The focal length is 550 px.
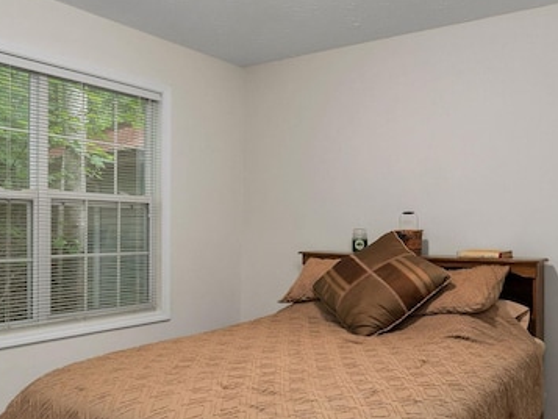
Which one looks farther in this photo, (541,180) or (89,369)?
(541,180)

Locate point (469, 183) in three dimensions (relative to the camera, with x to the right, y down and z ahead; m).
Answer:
(1.14, -0.15, 3.18)

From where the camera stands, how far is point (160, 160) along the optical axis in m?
3.75

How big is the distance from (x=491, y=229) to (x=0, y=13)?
113 inches

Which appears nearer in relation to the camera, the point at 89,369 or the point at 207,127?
the point at 89,369

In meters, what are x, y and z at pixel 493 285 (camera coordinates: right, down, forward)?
(1.05, 0.37, 2.59)

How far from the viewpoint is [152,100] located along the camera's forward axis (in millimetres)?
3759

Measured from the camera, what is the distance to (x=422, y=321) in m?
2.58

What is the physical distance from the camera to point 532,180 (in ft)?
9.66

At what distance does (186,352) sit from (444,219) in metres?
1.82

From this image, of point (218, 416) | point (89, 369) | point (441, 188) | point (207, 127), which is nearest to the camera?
point (218, 416)

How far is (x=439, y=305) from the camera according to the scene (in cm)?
261

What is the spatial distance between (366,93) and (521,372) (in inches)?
83.7

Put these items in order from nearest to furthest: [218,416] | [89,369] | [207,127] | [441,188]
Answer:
[218,416], [89,369], [441,188], [207,127]

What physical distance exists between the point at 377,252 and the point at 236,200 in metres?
1.63

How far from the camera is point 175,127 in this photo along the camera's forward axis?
3822mm

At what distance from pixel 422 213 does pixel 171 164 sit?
1.71 meters

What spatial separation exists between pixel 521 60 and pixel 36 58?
8.73 feet

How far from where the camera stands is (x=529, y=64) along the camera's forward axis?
298cm

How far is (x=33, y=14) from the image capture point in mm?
3084

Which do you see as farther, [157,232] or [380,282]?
[157,232]

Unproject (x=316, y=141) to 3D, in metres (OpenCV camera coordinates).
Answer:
(0.27, -0.48, 3.90)

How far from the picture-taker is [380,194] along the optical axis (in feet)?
11.7
